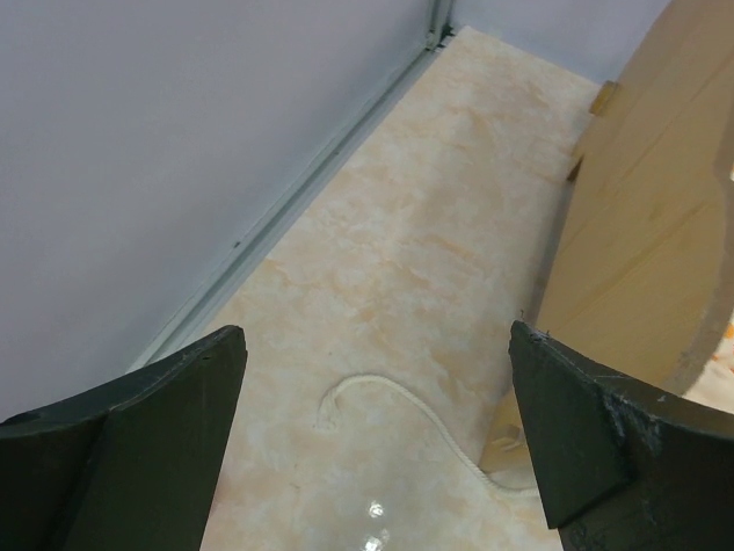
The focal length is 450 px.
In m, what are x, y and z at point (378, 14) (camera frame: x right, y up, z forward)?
(0.013, 0.294, 0.507)

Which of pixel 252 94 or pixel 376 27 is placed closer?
pixel 252 94

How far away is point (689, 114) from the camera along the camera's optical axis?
234 millimetres

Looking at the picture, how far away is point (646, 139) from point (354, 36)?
12.93 inches

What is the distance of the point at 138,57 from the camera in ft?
0.904

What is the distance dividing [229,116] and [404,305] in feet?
0.740

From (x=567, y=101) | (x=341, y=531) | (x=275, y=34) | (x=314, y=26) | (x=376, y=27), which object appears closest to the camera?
(x=341, y=531)

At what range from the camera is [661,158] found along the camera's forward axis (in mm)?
248

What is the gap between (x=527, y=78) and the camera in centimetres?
57.7

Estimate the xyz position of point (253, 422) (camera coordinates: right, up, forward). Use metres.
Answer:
(-0.094, -0.122, 0.374)

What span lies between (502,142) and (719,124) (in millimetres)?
338

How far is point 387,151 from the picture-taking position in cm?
51.1

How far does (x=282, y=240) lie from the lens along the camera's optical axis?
1.484 ft

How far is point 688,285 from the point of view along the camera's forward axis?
0.170 metres

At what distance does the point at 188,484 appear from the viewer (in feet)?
0.344

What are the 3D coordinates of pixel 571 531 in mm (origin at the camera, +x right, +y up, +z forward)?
(46, -58, 100)

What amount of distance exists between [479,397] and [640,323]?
215 mm

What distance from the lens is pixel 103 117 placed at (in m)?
0.277

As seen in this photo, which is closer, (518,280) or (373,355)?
(373,355)

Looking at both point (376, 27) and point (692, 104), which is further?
point (376, 27)

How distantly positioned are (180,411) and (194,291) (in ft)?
1.299

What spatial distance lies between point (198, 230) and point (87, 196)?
0.133 m

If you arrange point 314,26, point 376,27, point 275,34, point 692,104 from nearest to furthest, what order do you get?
point 692,104
point 275,34
point 314,26
point 376,27
